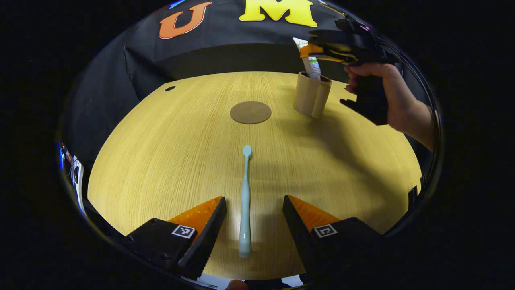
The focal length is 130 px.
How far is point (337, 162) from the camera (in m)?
0.204
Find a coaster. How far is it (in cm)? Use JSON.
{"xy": [250, 112], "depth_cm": 29.1}
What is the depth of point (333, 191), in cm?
16.9
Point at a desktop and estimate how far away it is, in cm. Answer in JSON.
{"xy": [161, 161], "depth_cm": 20.0}
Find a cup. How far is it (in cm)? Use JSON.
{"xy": [312, 94], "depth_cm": 24.1}
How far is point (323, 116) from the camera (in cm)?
29.2
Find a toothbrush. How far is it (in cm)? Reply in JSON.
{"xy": [245, 201], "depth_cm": 15.5}
